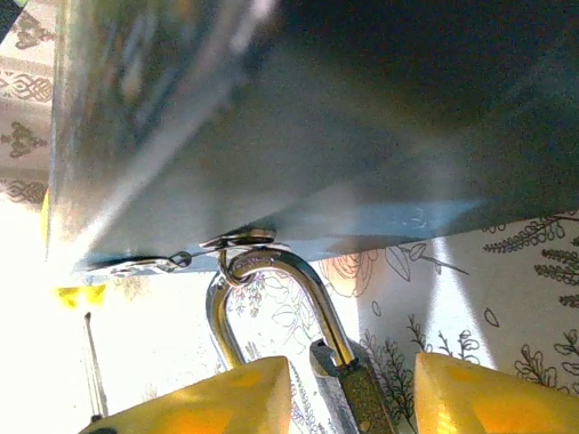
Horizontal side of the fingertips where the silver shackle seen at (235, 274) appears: left
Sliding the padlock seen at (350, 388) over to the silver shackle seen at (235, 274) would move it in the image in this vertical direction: up.
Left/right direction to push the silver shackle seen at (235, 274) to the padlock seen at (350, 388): right.
